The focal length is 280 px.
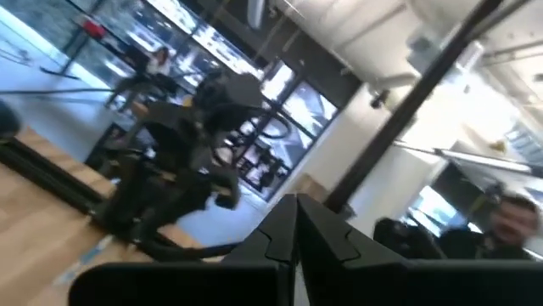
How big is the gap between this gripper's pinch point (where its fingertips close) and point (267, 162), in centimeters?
276.3

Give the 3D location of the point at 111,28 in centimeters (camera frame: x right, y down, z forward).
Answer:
(-245.2, -192.6, 412.2)

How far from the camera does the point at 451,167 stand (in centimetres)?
463.2

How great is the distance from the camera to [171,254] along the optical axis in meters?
0.62

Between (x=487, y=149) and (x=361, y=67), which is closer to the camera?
(x=487, y=149)

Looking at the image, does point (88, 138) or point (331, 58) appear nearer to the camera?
point (88, 138)

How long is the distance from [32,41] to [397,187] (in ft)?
19.64

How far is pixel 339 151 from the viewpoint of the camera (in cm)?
472.2

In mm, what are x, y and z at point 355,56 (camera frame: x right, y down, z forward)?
(1274, -1529, 4225)

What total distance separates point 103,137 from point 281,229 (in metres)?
2.69

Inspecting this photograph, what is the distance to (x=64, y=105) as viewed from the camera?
10.520 ft

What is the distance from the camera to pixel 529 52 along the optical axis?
7.642ft

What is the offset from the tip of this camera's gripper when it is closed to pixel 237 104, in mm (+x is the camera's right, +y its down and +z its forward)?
(-55, -82, 230)

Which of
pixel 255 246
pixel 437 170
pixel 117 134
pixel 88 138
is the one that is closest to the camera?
pixel 255 246

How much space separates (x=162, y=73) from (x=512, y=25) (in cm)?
413.8

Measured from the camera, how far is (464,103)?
3.14 meters

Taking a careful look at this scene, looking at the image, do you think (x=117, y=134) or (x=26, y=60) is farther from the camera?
(x=26, y=60)

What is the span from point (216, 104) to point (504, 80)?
10.965 feet

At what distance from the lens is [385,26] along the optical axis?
333.2cm

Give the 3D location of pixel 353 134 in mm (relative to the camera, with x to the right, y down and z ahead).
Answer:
(1365, -358, 4688)

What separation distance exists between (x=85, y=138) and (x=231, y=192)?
3184mm

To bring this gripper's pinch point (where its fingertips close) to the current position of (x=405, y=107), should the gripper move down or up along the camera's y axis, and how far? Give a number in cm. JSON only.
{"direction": "up", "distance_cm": 12.9}

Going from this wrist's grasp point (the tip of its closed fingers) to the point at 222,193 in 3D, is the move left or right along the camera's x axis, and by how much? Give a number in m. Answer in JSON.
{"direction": "left", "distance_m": 0.070}

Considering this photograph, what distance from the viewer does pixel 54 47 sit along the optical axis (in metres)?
4.11

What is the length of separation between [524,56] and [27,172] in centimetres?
338.4

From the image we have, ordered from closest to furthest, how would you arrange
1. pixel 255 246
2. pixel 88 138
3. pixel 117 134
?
pixel 255 246 < pixel 117 134 < pixel 88 138

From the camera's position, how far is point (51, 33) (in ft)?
13.44
